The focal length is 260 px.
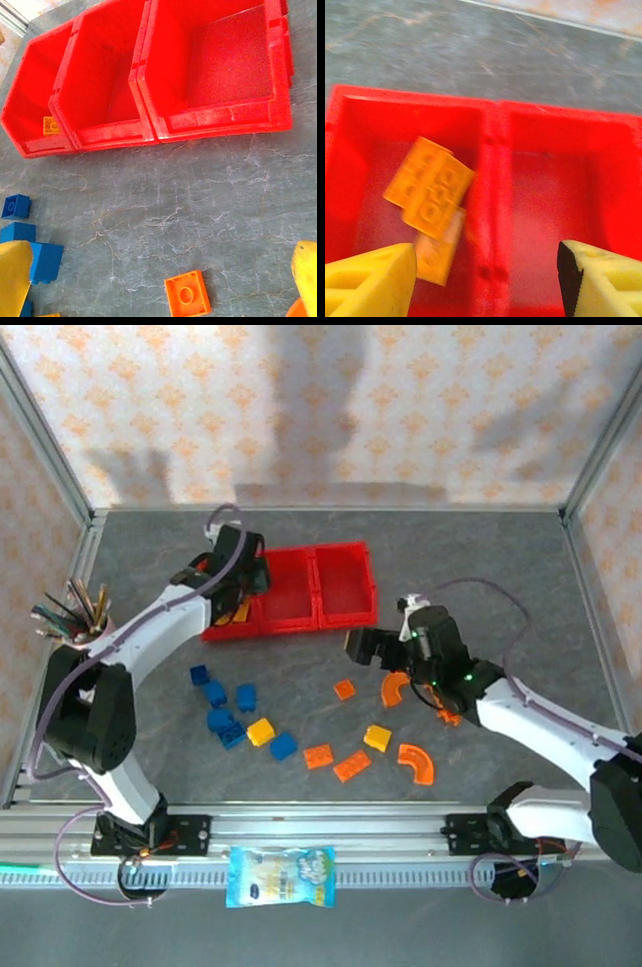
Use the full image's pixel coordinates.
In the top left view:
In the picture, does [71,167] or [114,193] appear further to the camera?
[71,167]

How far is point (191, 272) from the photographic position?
0.694 feet

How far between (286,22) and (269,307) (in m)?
0.206

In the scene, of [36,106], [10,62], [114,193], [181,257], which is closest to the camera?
[181,257]

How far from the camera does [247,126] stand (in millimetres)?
212

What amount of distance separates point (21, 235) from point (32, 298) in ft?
0.253

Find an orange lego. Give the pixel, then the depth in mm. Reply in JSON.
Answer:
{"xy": [187, 295], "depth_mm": 213}

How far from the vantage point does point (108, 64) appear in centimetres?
36.7

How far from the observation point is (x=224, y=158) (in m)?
0.247

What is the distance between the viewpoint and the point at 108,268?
0.900 feet

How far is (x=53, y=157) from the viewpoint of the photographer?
1.301 feet

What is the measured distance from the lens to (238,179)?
0.233 m

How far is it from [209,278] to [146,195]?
105 millimetres

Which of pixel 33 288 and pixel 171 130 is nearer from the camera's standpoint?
pixel 171 130

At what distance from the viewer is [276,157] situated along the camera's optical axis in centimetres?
22.1

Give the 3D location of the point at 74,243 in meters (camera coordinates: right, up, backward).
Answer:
(-0.102, -0.103, -0.313)

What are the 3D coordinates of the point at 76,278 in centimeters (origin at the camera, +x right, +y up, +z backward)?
(-9.2, -13.5, -29.2)

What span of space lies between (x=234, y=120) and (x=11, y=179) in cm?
39.2
